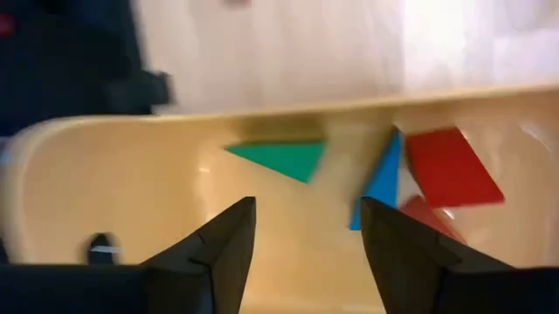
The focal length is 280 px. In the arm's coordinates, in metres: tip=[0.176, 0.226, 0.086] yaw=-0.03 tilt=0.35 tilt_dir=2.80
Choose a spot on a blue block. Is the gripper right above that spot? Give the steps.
Blue block: pixel (381, 190)
Going straight down, the gripper lands at: (341, 155)
Gap right in the picture ≈ 0.026 m
Gap up in the picture ≈ -0.016 m
Picture right, in the arm's axes = (cos(yaw), sin(yaw)) = (cos(-0.03), sin(-0.03)) = (1.000, -0.030)
Picture up, in the arm's axes = (-sin(yaw), cos(yaw)) = (0.030, 1.000)
Move = gap right × picture right + gap up × picture up = 0.026 × (1.000, -0.030) + (-0.016) × (0.030, 1.000) = (0.026, -0.017) m
Goal = tip + move = (0.176, 0.226) + (0.026, -0.017) = (0.202, 0.209) m
Length of the move = √(0.026² + (-0.017)²) = 0.031 m
Lined up (within 0.02 m)? 0.031 ≥ 0.02, so no
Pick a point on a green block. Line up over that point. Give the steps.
Green block: pixel (292, 158)
Going straight down, the gripper lands at: (341, 155)
Gap right in the picture ≈ -0.027 m
Gap up in the picture ≈ 0.001 m
Picture right, in the arm's axes = (cos(yaw), sin(yaw)) = (cos(-0.03), sin(-0.03)) = (1.000, -0.030)
Picture up, in the arm's axes = (-sin(yaw), cos(yaw)) = (0.030, 1.000)
Move = gap right × picture right + gap up × picture up = -0.027 × (1.000, -0.030) + 0.001 × (0.030, 1.000) = (-0.027, 0.002) m
Goal = tip + move = (0.176, 0.226) + (-0.027, 0.002) = (0.149, 0.228) m
Length of the move = √((-0.027)² + 0.002²) = 0.027 m
Lined up before the move (within 0.02 m)? 0.027 ≥ 0.02, so no
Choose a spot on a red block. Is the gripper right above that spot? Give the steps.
Red block: pixel (452, 178)
Going straight down, the gripper lands at: (341, 155)
Gap right in the picture ≈ 0.058 m
Gap up in the picture ≈ 0.003 m
Picture right, in the arm's axes = (cos(yaw), sin(yaw)) = (cos(-0.03), sin(-0.03)) = (1.000, -0.030)
Picture up, in the arm's axes = (-sin(yaw), cos(yaw)) = (0.030, 1.000)
Move = gap right × picture right + gap up × picture up = 0.058 × (1.000, -0.030) + 0.003 × (0.030, 1.000) = (0.058, 0.001) m
Goal = tip + move = (0.176, 0.226) + (0.058, 0.001) = (0.234, 0.227) m
Length of the move = √(0.058² + 0.001²) = 0.058 m
Lined up (within 0.02 m)? 0.058 ≥ 0.02, so no
